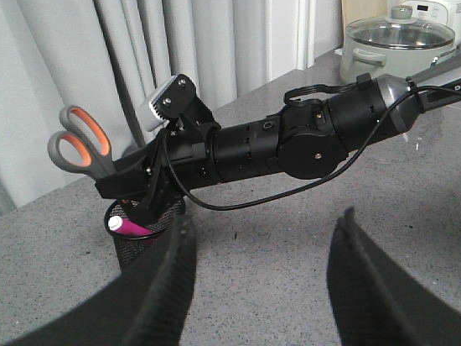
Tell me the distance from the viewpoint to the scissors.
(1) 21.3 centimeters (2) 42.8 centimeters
2
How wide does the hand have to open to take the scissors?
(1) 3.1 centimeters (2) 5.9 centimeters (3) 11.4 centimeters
2
